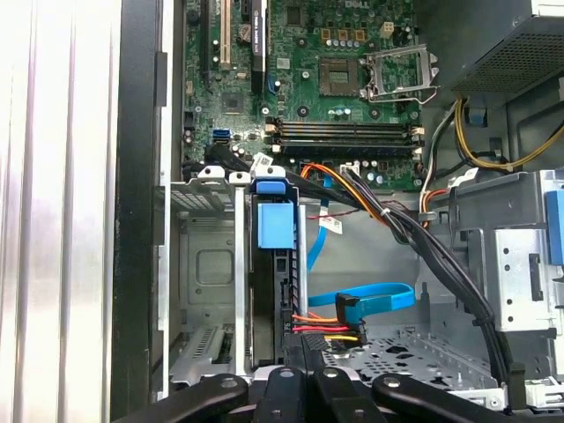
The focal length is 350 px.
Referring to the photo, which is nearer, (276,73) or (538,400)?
(538,400)

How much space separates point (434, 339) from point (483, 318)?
118 millimetres

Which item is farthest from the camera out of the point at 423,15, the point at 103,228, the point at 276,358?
the point at 423,15

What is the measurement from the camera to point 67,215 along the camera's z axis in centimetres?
34.3

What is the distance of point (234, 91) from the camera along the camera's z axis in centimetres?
35.2

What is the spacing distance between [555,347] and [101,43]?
0.466 meters

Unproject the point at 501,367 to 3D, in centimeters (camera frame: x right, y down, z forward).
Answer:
(14.2, 9.7, 22.1)

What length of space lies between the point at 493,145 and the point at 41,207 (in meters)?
0.479

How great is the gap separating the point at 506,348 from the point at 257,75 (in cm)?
27.3

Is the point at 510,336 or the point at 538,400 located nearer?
the point at 538,400

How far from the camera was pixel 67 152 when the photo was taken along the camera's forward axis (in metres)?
0.349

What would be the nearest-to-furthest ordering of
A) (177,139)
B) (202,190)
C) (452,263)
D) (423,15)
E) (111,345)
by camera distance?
(111,345) < (202,190) < (452,263) < (177,139) < (423,15)

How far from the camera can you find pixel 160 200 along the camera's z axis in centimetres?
18.7

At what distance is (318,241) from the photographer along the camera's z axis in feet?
0.959

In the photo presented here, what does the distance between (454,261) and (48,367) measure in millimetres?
375

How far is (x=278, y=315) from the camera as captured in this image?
20.2cm

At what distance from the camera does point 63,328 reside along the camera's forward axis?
1.092 ft

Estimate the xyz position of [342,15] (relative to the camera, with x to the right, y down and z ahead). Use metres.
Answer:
(0.066, -0.215, 0.370)

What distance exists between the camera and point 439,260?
0.252 meters

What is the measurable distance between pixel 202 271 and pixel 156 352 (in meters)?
0.167

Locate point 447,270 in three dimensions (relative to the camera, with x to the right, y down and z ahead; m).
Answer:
(0.119, 0.038, 0.247)

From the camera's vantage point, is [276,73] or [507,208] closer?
[507,208]

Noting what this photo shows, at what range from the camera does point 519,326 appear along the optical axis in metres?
0.205
